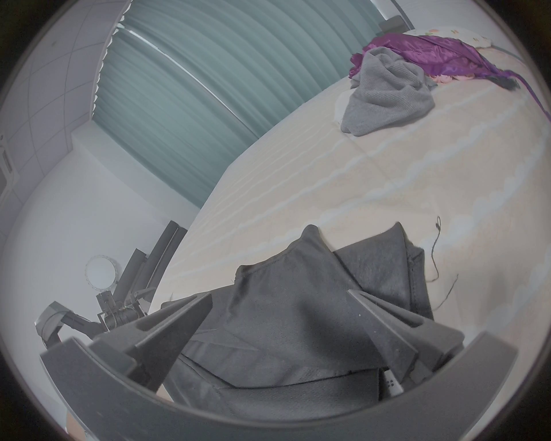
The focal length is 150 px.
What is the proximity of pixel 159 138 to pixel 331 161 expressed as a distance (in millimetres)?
2319

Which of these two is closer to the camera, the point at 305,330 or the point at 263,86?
the point at 305,330

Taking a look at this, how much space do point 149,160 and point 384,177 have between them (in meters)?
2.680

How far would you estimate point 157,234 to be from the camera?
1863 millimetres

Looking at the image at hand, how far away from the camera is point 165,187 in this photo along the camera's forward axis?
203.2 centimetres

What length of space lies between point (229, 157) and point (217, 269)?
172.4 cm

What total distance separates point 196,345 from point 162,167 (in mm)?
2514

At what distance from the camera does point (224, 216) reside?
1.560 ft

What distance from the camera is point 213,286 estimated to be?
25.9 cm

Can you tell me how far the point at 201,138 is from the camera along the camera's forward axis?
1.533 metres

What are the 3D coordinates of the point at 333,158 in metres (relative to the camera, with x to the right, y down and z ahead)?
(0.101, -0.107, 0.239)

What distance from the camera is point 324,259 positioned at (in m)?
0.141

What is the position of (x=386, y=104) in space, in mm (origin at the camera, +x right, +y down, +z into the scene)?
(176, -183, 163)

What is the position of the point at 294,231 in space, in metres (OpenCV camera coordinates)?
(0.026, 0.016, 0.201)

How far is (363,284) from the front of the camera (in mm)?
101

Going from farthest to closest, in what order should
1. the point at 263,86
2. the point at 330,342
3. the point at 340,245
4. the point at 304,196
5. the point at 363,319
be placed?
the point at 263,86
the point at 304,196
the point at 340,245
the point at 330,342
the point at 363,319

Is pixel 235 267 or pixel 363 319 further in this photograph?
pixel 235 267

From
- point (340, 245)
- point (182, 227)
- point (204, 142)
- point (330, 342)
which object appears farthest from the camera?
point (182, 227)

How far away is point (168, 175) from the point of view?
6.604ft

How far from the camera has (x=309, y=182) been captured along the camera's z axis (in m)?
0.248

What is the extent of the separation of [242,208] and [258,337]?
31.0 centimetres

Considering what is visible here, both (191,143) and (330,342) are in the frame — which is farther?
(191,143)

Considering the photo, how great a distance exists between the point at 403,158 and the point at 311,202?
0.450 ft
